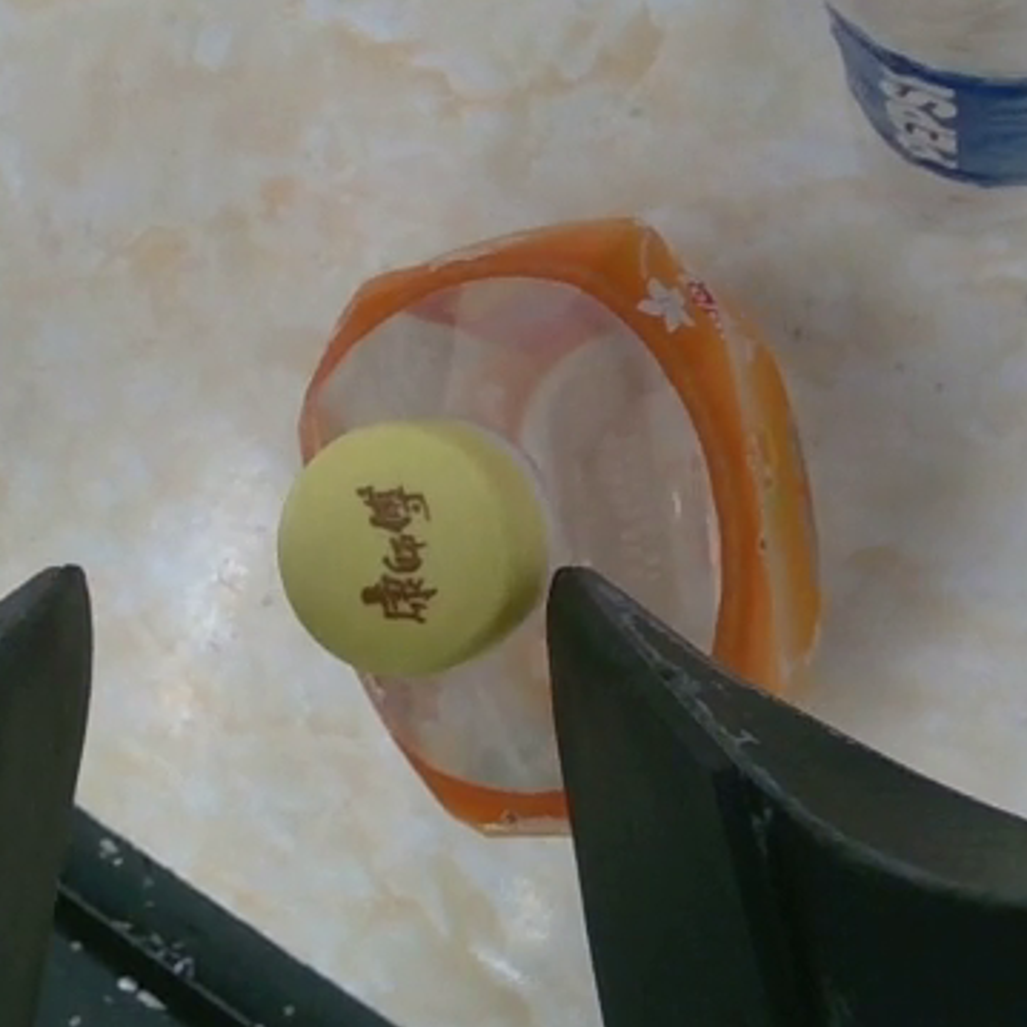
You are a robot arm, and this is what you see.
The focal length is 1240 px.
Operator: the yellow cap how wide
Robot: approximately 3.2 cm
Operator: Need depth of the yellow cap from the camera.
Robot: approximately 14.5 cm
